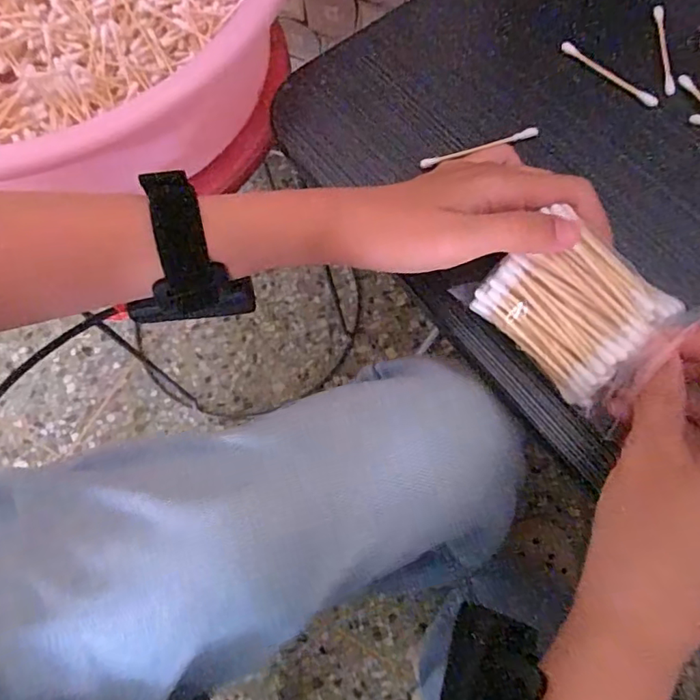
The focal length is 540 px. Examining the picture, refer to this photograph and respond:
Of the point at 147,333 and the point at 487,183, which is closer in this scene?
the point at 487,183

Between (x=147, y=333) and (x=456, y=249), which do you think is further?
(x=147, y=333)

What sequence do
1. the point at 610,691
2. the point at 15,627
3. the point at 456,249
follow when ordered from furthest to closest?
the point at 15,627 > the point at 456,249 > the point at 610,691

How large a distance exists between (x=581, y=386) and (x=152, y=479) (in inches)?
8.81

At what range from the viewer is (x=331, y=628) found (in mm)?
670

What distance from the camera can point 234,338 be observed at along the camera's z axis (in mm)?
828

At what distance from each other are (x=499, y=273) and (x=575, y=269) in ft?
0.107

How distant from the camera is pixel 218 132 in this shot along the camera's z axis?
37.8 cm

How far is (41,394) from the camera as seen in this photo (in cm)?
82.3

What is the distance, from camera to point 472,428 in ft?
0.917

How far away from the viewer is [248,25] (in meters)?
0.302

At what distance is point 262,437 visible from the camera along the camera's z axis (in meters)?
0.280

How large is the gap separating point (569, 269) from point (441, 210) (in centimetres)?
6.4

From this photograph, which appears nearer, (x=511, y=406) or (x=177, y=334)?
(x=511, y=406)

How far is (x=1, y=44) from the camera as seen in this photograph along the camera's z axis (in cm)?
42.9

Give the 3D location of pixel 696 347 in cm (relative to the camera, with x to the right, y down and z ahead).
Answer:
(14.0, -0.1, 21.7)

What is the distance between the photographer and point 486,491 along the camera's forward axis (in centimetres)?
27.0

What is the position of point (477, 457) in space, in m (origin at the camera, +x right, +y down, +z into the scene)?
(0.065, 0.055, 0.276)

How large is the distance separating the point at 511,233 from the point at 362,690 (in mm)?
611

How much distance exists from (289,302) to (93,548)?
59.4cm

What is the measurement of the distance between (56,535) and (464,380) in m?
0.238

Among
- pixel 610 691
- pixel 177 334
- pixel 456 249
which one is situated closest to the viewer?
pixel 610 691

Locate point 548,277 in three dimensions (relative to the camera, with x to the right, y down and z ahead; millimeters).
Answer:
(90, -33, 244)
